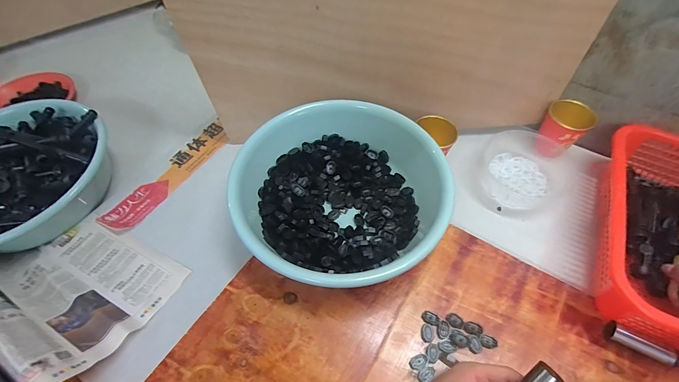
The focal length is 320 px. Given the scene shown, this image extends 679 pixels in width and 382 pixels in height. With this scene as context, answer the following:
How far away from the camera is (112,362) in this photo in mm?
417

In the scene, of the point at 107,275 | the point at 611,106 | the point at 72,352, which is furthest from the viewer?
the point at 611,106

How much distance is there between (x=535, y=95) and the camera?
0.554 metres

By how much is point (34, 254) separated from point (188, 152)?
0.276 m

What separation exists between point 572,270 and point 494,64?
33.1 cm

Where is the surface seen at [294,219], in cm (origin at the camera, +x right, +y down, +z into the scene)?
(-6.7, 4.3, 48.1)

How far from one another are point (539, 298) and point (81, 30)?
112.2 centimetres

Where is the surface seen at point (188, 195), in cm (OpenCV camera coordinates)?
(-26.8, 0.8, 56.9)

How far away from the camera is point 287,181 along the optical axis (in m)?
0.525

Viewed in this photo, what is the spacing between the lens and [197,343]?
414 mm

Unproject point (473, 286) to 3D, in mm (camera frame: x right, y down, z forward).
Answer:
(189, 135, 452)

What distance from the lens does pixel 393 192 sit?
52.5cm

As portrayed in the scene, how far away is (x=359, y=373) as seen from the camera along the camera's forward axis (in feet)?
1.289

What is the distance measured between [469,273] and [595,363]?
17.2 centimetres

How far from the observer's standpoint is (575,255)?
0.484 meters

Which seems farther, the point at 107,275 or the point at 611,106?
the point at 611,106

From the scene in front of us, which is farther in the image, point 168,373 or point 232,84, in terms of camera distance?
point 232,84

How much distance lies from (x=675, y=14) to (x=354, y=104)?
0.433 m

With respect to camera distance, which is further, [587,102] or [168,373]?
[587,102]

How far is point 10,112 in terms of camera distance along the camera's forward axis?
566 mm

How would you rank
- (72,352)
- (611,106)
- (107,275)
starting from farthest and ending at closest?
(611,106) > (107,275) > (72,352)

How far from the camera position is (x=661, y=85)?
478 mm

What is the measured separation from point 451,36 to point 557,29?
148mm
